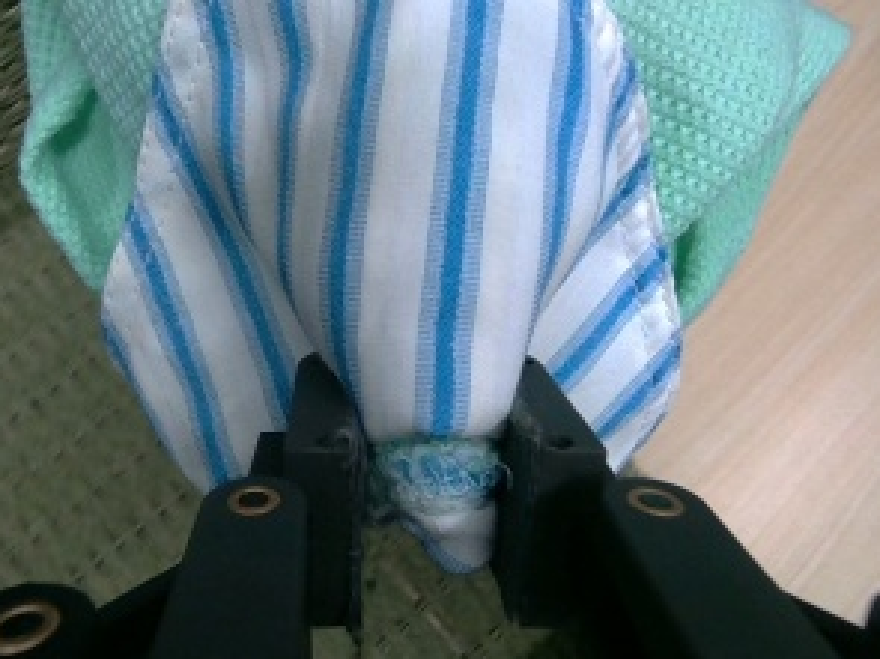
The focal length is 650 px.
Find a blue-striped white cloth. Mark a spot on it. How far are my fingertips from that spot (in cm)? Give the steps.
Where the fingertips would meet: at (413, 401), depth ≈ 11.4 cm
Blue-striped white cloth: at (395, 216), depth ≈ 7.7 cm
Forward = object depth - fingertip depth = 7.7 - 11.4 = -3.7 cm
Right of the fingertips ≈ -0.5 cm
Down from the fingertips ≈ -2.4 cm
Distance = √(forward² + right² + down²) = √((-3.7)² + (-0.5)² + (-2.4)²) = 4.4 cm
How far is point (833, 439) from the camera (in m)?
0.29
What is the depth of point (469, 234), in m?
0.08
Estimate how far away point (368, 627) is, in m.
0.26
